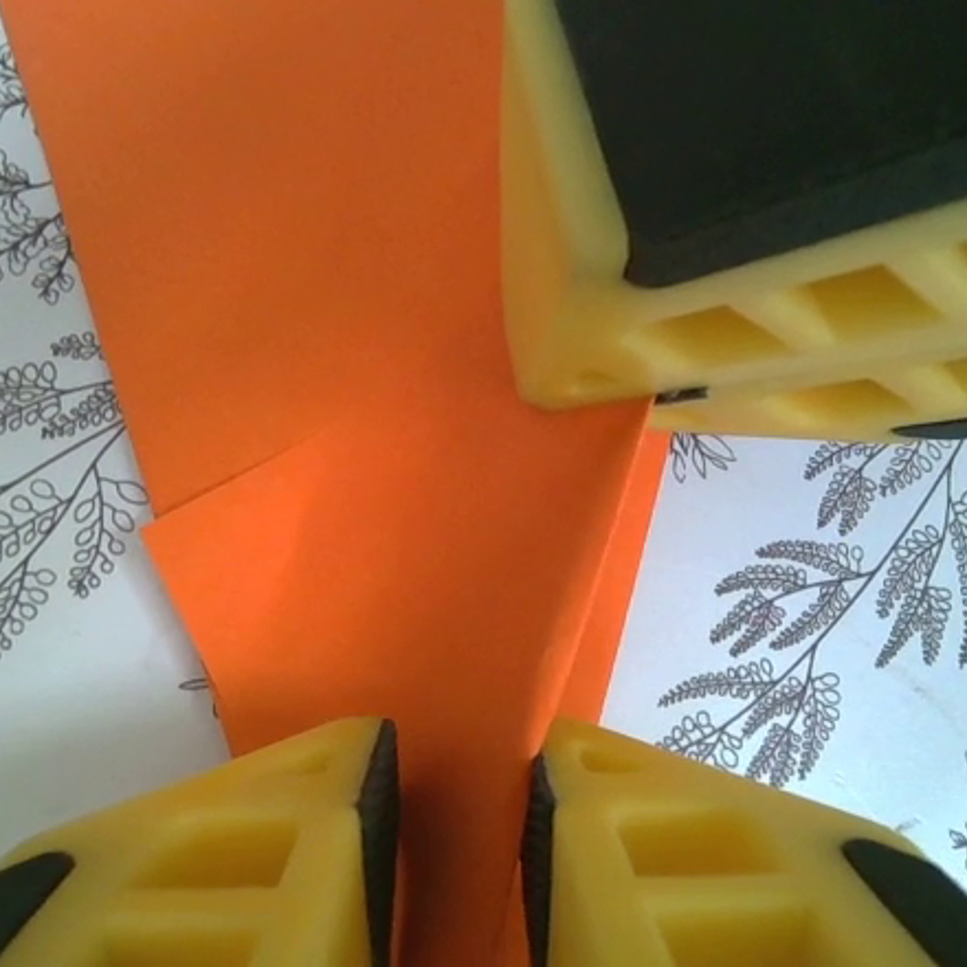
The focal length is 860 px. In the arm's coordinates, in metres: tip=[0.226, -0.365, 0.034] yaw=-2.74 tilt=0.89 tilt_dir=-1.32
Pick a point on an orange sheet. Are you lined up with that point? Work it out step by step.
Orange sheet: at (392, 539)
Going straight down, the gripper lands at: (450, 757)
Gap right in the picture: about -0.006 m
Gap up in the picture: about 0.027 m
Picture right, in the arm's axes = (cos(yaw), sin(yaw)) = (cos(-2.74), sin(-2.74)) = (-0.920, -0.391)
Picture up, in the arm's axes = (-sin(yaw), cos(yaw)) = (0.391, -0.920)
Move = gap right * picture right + gap up * picture up = -0.006 * (-0.920, -0.391) + 0.027 * (0.391, -0.920) = (0.016, -0.022) m
Target = tip + move = (0.226, -0.365) + (0.016, -0.022) = (0.242, -0.387) m
Distance to move = sqrt(0.016^2 + (-0.022)^2) = 0.027 m
Lined up (within 0.02 m)? 0.027 >= 0.02, so no
